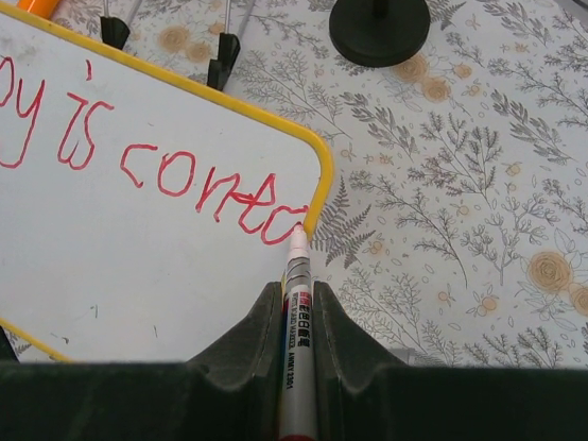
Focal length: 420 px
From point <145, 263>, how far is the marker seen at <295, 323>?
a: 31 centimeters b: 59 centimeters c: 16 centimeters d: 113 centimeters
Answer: c
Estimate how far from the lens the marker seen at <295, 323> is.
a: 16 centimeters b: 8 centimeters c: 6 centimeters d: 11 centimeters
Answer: d
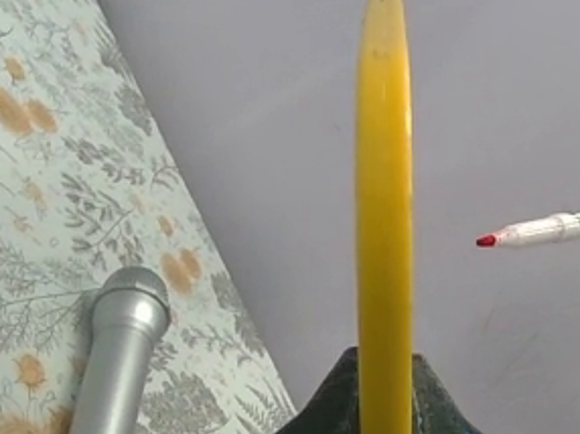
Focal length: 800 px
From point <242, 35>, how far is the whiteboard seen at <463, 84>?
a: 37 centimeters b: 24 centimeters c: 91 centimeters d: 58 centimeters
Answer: b
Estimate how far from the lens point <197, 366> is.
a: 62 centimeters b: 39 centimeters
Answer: a
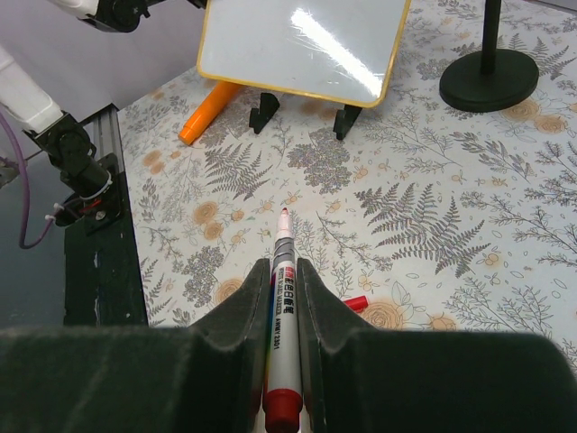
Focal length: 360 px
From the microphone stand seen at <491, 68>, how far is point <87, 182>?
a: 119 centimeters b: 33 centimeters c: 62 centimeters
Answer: c
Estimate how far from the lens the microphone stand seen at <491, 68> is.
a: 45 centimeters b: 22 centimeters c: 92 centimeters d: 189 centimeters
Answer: a
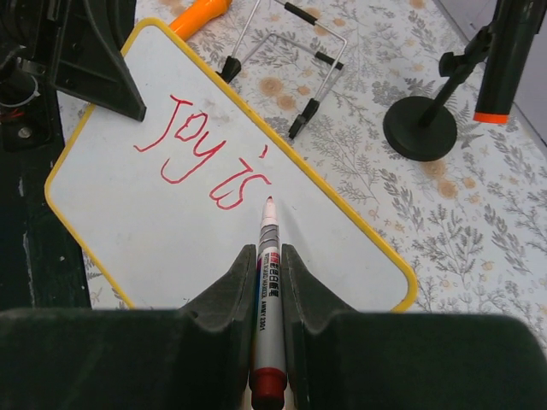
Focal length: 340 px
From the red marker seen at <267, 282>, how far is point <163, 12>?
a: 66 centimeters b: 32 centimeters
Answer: a
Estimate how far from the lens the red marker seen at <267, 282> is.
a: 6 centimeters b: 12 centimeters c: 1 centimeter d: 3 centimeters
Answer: b
